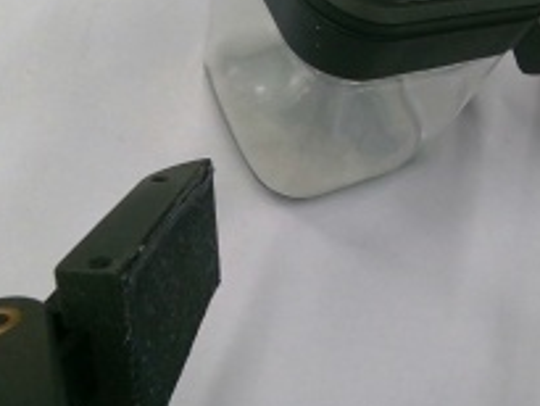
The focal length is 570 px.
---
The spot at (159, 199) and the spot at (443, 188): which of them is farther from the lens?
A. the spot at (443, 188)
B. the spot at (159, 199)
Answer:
A
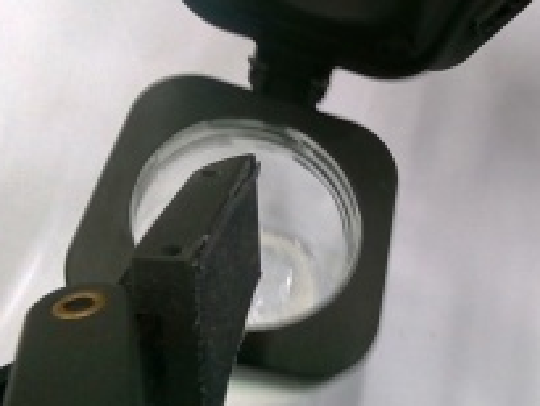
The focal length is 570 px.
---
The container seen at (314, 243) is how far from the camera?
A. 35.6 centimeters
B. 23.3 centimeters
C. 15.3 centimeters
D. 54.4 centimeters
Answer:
B
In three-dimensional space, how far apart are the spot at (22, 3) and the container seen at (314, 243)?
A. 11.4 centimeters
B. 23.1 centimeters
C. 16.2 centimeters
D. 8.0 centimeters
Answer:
C
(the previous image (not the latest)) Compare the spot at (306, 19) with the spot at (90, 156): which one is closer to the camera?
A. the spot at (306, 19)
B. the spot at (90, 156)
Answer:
A
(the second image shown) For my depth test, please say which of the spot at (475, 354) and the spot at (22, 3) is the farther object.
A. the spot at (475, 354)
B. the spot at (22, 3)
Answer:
B
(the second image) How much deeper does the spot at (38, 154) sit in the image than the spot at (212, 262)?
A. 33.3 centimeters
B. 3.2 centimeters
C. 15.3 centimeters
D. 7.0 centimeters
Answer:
C
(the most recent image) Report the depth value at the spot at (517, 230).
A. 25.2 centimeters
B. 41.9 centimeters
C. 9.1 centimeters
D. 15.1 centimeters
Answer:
A
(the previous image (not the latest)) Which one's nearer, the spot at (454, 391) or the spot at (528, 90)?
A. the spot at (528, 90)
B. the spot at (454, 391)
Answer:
B
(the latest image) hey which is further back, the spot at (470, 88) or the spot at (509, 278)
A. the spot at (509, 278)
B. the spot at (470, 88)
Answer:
B
